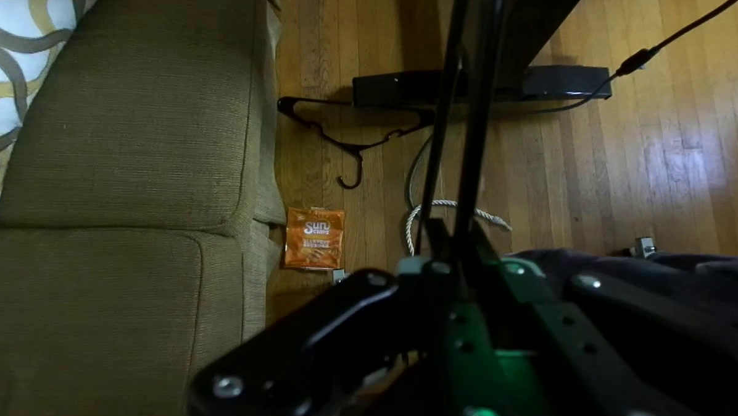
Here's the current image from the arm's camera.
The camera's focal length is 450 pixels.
Out of the surface at [327, 11] and the sofa seen at [124, 165], which one is the farther away?
The surface at [327, 11]
Which has the larger depth value, the surface at [519, 187] or the surface at [168, 284]?
The surface at [519, 187]
Measured from the camera, is the surface at [717, 42] farther than the surface at [92, 17]? (yes/no)
Yes
The orange chip bag seen at [315, 238] — depth?
45.6 inches
